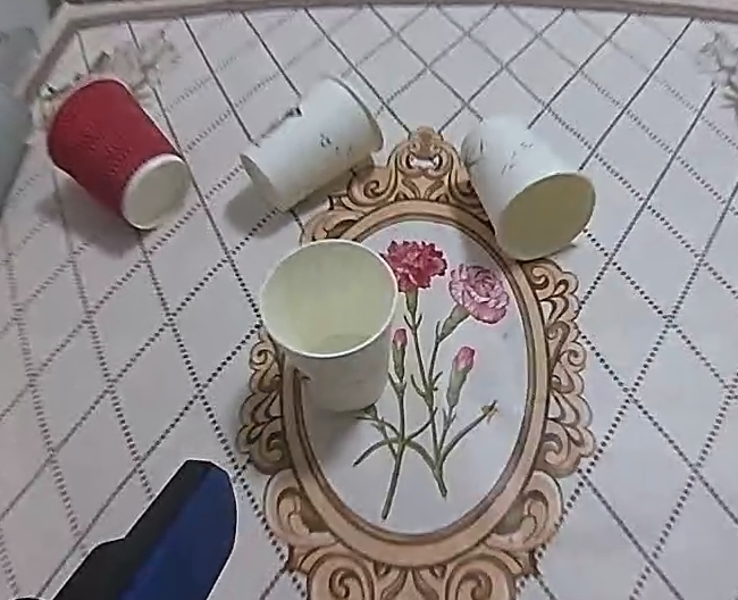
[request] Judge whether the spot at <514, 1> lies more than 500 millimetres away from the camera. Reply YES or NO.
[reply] YES
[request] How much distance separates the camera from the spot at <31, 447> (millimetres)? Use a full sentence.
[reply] The distance from the camera to the spot at <31, 447> is 427 millimetres.
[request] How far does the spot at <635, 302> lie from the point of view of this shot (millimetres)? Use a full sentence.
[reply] The range from the camera to the spot at <635, 302> is 439 millimetres.
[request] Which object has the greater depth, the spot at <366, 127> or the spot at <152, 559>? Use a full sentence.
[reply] Measured from the camera, the farther of the spot at <366, 127> and the spot at <152, 559> is the spot at <366, 127>.
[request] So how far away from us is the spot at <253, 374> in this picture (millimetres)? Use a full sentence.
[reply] The range from the camera to the spot at <253, 374> is 441 millimetres.
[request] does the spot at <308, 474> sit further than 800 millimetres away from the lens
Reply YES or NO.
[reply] NO
